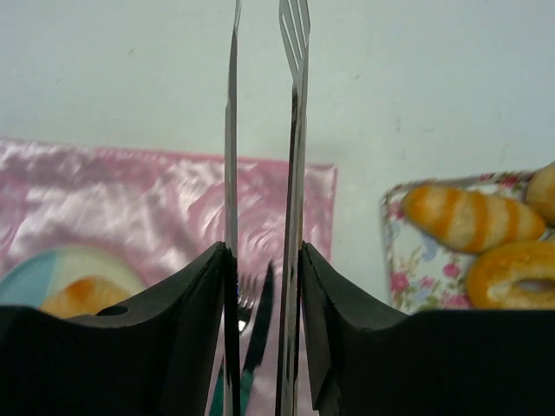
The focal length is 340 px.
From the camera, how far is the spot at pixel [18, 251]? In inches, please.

15.0in, roughly.

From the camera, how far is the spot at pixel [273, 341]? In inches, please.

13.7in, roughly.

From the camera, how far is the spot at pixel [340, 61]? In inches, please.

14.8in, roughly.

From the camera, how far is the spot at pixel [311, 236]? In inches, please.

14.0in, roughly.

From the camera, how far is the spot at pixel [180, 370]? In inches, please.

3.1in, roughly.

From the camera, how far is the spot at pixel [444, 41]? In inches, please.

14.5in, roughly.

